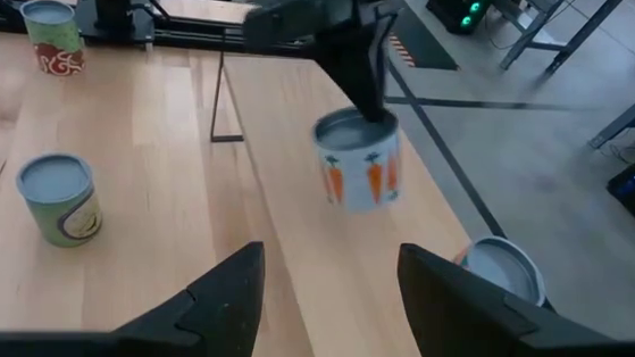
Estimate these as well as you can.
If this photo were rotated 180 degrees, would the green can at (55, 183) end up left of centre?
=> No
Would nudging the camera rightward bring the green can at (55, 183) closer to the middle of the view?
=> No
